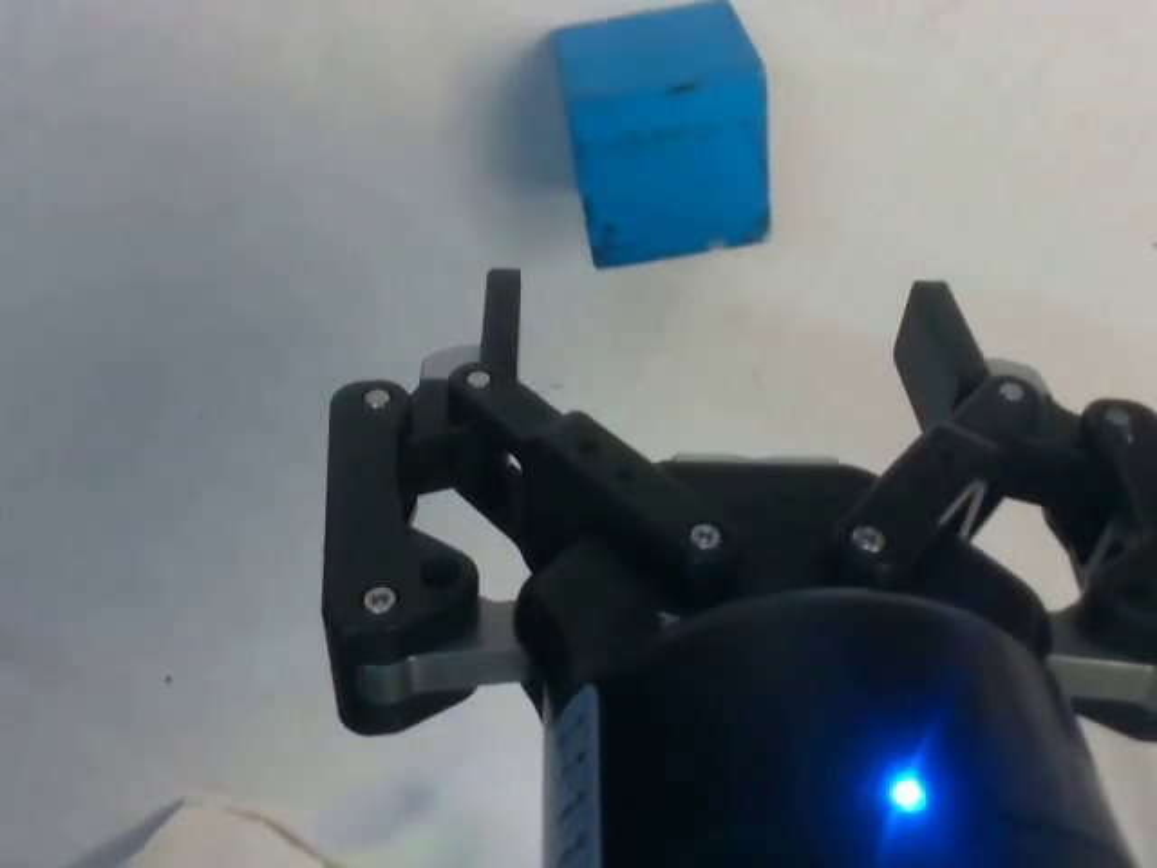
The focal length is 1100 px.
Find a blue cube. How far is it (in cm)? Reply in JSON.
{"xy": [664, 132], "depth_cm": 27.9}
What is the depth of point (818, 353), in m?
0.39
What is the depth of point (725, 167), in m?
0.29
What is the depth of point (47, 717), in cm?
48.7
